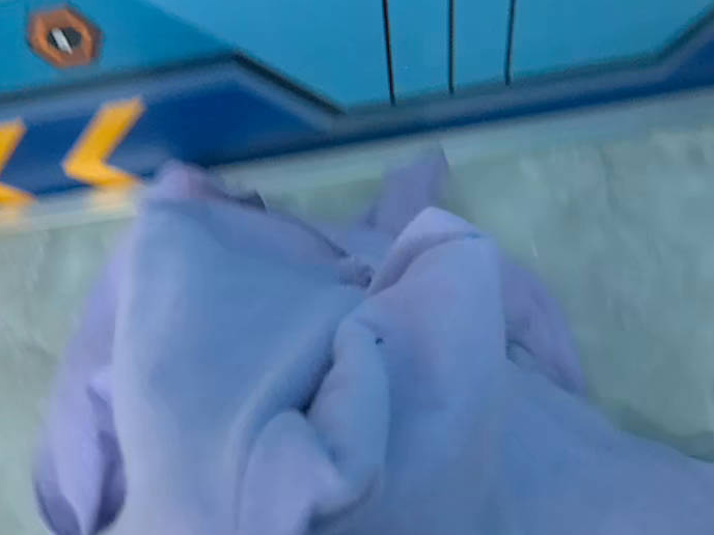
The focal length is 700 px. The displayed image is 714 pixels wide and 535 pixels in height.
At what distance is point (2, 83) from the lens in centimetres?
39.9

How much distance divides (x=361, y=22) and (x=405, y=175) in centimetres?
9.2

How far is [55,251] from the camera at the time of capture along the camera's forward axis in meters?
0.438

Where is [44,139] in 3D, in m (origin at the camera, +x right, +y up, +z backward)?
(-0.212, 0.081, -0.441)

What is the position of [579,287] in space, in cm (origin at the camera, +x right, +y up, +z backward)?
(11.4, -0.7, -39.5)

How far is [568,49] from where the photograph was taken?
43.9 centimetres

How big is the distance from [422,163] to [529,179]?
0.207 ft

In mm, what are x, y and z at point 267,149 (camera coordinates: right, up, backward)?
(-64, 78, -474)

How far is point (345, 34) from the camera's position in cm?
40.5

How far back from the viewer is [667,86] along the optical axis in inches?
18.52

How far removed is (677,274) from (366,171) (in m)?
0.179

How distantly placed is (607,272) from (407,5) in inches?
6.87

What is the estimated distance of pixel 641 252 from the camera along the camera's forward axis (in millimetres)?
402

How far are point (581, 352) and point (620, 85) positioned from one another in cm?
18.0

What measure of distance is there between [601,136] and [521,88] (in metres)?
0.055

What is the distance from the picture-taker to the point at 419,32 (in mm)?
411

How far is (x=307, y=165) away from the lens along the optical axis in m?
0.461

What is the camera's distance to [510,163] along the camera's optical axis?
439mm
